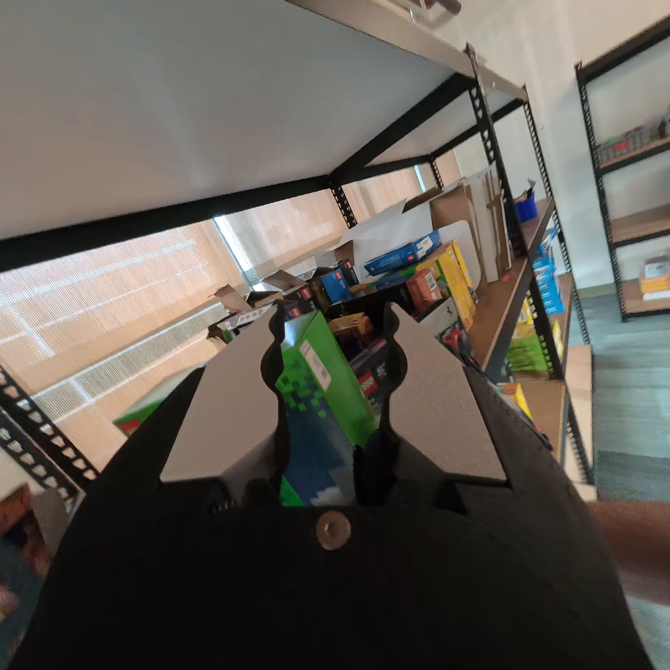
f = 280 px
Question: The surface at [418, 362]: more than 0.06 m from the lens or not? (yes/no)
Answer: Yes.

